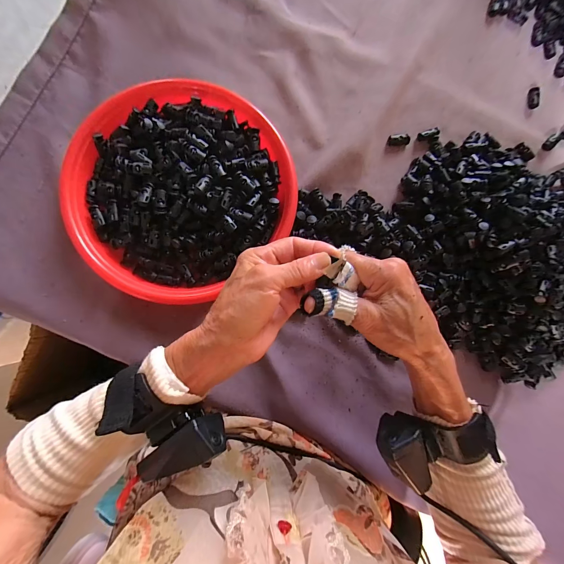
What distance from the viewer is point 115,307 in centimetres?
32.3

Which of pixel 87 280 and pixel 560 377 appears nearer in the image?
pixel 87 280

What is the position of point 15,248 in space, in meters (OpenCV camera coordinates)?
(-0.303, -0.038, 0.317)

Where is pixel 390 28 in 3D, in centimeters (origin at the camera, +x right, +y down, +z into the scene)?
(15.0, -35.1, 38.5)

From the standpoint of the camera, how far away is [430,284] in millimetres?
342

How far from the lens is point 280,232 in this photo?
327mm

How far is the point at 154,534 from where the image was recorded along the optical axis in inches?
7.28

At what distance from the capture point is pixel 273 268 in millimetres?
205

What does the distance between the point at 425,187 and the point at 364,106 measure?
132 millimetres

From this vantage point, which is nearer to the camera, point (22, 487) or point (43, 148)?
point (22, 487)

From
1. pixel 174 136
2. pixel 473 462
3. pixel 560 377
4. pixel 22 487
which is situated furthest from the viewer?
pixel 560 377

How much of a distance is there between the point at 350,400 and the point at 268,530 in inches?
6.62

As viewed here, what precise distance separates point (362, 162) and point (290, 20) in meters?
0.214

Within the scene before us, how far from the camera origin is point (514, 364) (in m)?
0.343

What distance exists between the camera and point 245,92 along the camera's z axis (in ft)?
1.164

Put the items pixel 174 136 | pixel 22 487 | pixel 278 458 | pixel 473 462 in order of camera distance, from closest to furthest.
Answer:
pixel 22 487
pixel 473 462
pixel 278 458
pixel 174 136

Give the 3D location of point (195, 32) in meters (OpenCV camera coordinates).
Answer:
(-0.111, -0.319, 0.356)

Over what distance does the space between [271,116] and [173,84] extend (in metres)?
0.120

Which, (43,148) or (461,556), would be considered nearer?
(461,556)

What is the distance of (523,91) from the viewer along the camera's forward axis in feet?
1.306

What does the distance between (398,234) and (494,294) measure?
13.5 centimetres

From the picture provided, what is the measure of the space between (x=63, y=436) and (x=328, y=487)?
0.778ft

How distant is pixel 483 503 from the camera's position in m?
0.235
